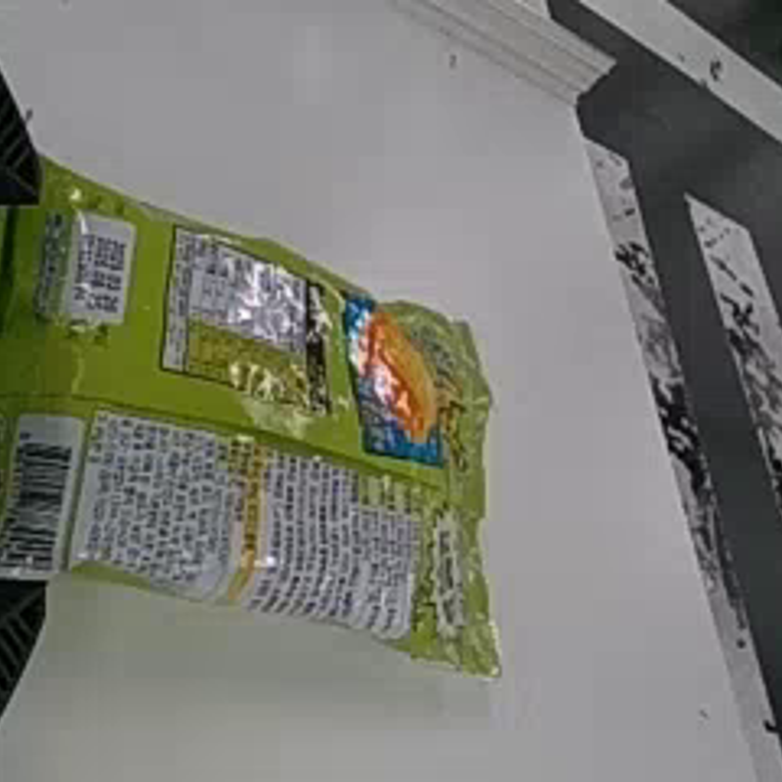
In this wrist-camera shot, is the white label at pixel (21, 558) to the right or the left of the green bag at pixel (193, 434)? Return JSON.
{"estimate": "left"}

If someone slid the green bag at pixel (193, 434) over to the white label, would it travel up or down in the frame? Return JSON.
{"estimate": "down"}

Based on the image, is the white label more than 0.03 m across? Return JSON.
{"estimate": false}

